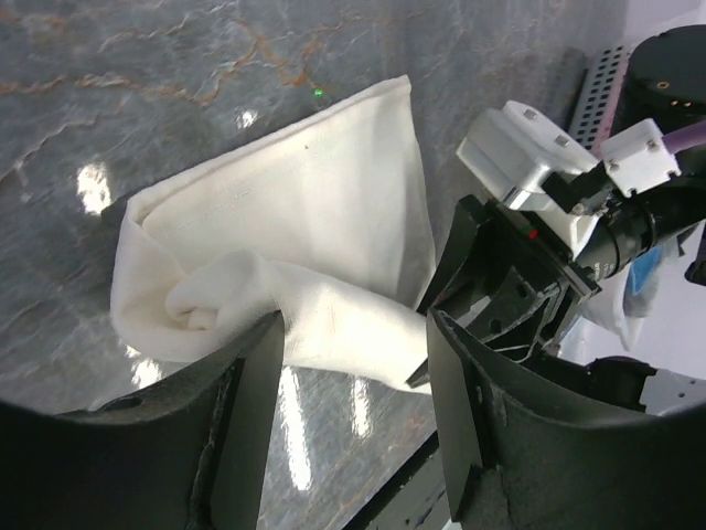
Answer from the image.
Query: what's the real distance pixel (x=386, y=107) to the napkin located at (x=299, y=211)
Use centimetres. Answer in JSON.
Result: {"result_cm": 8.6}
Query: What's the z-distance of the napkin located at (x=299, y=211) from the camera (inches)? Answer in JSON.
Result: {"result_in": 8.5}
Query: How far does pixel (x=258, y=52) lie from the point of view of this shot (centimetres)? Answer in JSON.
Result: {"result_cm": 18.0}
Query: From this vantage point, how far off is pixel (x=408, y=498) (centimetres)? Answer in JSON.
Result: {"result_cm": 38.0}
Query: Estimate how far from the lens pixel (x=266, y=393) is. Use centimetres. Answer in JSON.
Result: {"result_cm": 12.0}
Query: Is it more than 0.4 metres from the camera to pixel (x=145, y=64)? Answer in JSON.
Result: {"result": false}
